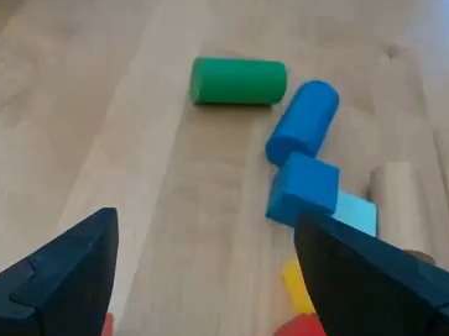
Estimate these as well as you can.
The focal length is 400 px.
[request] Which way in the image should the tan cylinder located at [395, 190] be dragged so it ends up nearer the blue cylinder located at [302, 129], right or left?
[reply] left
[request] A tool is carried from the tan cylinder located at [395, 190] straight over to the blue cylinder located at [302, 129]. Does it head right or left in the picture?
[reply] left
